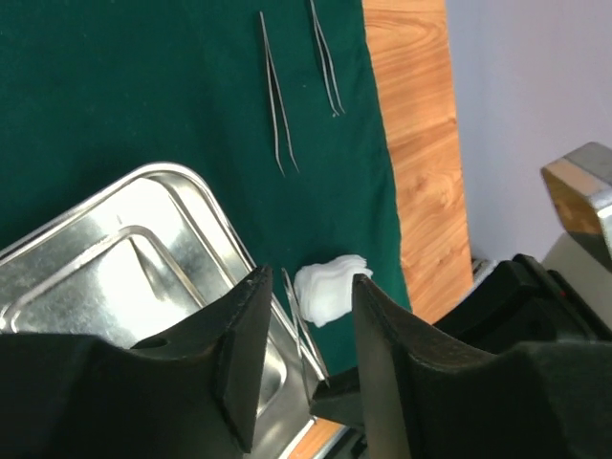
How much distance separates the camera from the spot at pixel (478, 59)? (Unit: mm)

486 millimetres

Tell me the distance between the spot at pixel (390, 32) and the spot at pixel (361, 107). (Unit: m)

0.09 metres

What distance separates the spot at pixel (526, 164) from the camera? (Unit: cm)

51 centimetres

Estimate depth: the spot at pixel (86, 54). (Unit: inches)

8 inches

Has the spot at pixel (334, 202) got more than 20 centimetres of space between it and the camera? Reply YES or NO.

YES

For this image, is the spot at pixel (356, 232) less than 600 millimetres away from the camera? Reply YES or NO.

YES

